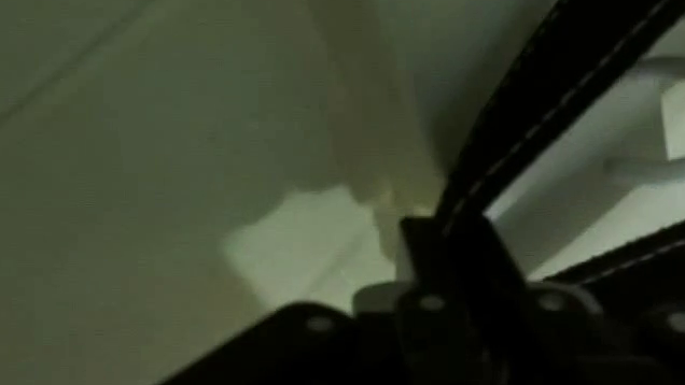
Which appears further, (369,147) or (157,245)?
(369,147)

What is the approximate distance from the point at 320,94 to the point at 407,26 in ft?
0.092

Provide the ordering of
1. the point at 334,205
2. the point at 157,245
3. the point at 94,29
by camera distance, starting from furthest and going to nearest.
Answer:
the point at 334,205 → the point at 157,245 → the point at 94,29

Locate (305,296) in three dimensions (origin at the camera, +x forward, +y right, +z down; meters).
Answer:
(0.198, -0.010, 0.026)

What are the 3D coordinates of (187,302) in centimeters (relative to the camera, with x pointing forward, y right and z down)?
(17.3, -3.4, 2.4)

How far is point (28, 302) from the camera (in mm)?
146

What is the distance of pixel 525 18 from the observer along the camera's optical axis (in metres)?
0.189

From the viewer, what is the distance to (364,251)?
0.208 meters

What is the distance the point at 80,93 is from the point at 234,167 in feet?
0.130

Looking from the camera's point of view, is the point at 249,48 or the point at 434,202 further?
the point at 434,202

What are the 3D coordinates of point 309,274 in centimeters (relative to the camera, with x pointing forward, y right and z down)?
(19.7, -0.8, 2.1)

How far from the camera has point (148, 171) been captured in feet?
0.511

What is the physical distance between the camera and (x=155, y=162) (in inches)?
6.16

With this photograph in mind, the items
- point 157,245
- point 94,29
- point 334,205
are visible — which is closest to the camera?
point 94,29

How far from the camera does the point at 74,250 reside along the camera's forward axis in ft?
0.492

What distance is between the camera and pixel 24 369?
15.0 cm

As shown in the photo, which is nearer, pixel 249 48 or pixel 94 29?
pixel 94 29

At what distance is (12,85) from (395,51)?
75 millimetres

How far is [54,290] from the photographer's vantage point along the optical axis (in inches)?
5.88

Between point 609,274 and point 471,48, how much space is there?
0.197ft

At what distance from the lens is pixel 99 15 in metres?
0.140

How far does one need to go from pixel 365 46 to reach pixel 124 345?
3.21 inches

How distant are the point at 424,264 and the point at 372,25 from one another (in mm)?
51
